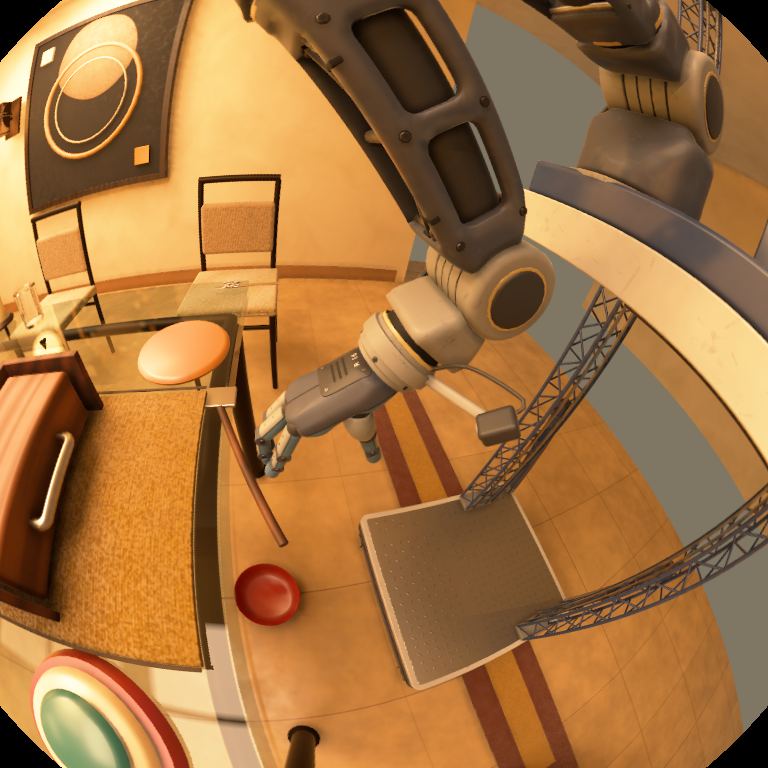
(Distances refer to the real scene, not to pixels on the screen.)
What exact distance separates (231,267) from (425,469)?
2.219m

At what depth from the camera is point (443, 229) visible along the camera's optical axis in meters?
0.133

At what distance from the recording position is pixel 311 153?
178.1 centimetres

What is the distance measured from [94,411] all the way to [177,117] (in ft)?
7.961

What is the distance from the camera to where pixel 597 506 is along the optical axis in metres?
1.272

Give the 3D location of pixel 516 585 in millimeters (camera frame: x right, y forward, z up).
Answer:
(441, 783, -671)

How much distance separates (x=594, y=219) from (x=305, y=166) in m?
2.401

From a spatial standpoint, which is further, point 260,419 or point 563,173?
point 260,419

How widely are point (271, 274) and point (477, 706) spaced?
201.2cm

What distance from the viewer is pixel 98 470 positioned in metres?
0.250

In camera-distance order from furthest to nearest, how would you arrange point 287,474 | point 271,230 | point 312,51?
point 271,230
point 287,474
point 312,51

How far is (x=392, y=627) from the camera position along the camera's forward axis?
654 mm

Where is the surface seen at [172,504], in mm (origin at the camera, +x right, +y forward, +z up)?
(-236, 260, -134)

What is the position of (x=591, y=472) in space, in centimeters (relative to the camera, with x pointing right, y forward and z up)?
(123.5, 145.1, -52.7)

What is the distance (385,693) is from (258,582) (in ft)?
1.857

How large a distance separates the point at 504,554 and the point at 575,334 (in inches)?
30.01

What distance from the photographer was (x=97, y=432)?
0.934 feet

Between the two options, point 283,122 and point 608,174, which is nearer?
point 608,174

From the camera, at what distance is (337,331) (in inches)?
77.60

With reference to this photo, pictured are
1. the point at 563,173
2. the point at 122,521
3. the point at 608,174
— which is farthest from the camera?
the point at 122,521

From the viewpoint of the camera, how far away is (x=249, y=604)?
73.5cm

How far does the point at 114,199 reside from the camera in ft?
4.593
